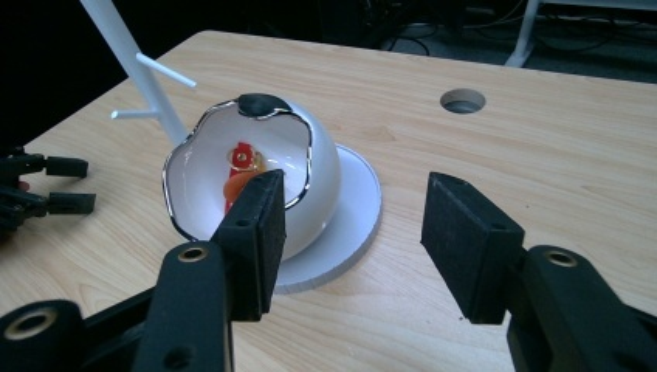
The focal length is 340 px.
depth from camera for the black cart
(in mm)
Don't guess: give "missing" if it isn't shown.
missing
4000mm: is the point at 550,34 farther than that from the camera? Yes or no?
no
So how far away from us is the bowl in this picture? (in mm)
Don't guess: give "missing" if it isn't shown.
In camera coordinates, the bowl has a depth of 213mm.
